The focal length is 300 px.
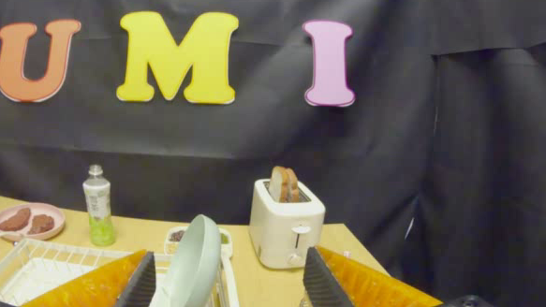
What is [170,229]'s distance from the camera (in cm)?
74.1

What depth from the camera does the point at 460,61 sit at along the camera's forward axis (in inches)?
31.55

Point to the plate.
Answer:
(190, 274)

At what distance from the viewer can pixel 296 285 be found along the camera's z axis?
1.847ft

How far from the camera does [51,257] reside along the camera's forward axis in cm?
46.3

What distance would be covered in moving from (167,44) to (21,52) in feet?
1.614

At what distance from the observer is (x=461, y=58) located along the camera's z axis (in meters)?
0.796

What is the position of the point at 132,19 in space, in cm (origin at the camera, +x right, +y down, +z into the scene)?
(-39.1, -44.1, 71.3)

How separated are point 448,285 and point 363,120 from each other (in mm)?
696

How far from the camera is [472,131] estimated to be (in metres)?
0.775

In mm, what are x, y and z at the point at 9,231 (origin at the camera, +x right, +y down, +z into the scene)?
(-616, 234, 490)

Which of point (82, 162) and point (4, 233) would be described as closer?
point (4, 233)

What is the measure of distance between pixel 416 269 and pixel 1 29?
5.697 feet

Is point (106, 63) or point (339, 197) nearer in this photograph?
point (106, 63)

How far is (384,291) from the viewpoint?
98 mm

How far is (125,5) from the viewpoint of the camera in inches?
27.29

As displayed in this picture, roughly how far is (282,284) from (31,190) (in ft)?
2.723
